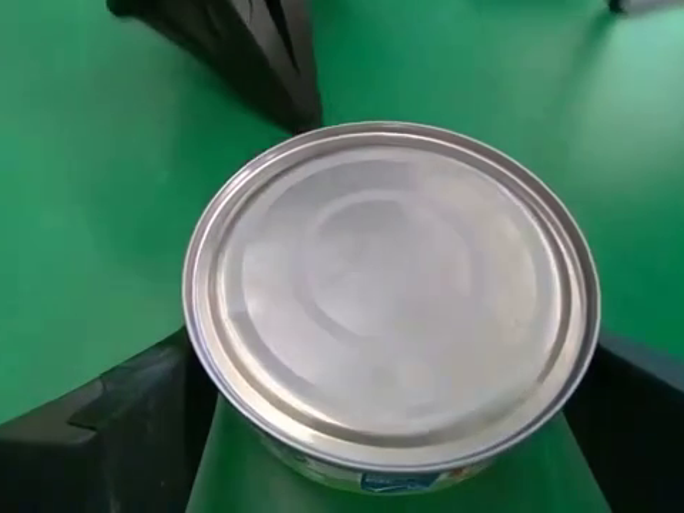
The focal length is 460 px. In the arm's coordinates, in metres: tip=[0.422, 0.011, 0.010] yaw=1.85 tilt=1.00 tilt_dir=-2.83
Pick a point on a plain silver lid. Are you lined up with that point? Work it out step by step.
Plain silver lid: pixel (388, 305)
Where the gripper would land if it went straight down: (392, 337)
Offset right in the image ≈ -0.001 m
Offset up in the image ≈ -0.004 m
Image right, in the arm's axes = (cos(yaw), sin(yaw)) = (cos(1.85), sin(1.85)) = (-0.276, 0.961)
Image up, in the arm's axes = (-sin(yaw), cos(yaw)) = (-0.961, -0.276)
Move = offset right * image right + offset up * image up = -0.001 * (-0.276, 0.961) + (-0.004) * (-0.961, -0.276) = (0.004, 0.000) m
New position = tip + move = (0.422, 0.011) + (0.004, 0.000) = (0.426, 0.011) m
Distance to move = sqrt(0.004^2 + 0.000^2) = 0.004 m
Lined up (within 0.02 m)? 0.004 < 0.02, so yes
